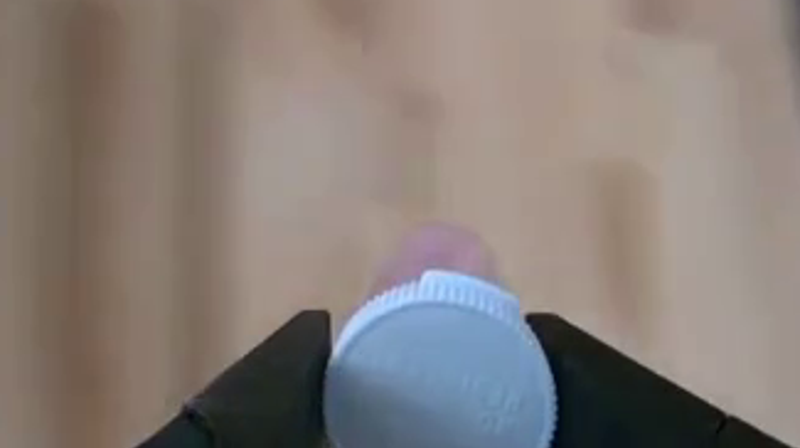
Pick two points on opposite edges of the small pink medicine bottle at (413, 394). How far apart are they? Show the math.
Real span: about 2.5 cm
Opposite edges: (331, 444), (527, 326)
Span in the image = sqrt((527 - 331)^2 + (444 - 326)^2) = 229 px
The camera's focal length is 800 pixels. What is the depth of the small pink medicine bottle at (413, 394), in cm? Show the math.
Distance from the camera = focal length * real span / span in the image = 800 * 2.5 / 229 = 8.7 cm
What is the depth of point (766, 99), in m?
0.42
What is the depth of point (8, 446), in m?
0.35
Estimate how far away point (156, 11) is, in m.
0.40
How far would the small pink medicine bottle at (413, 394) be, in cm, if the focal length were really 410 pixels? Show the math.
Distance from the camera = focal length * real span / span in the image = 410 * 2.5 / 229 = 4.5 cm
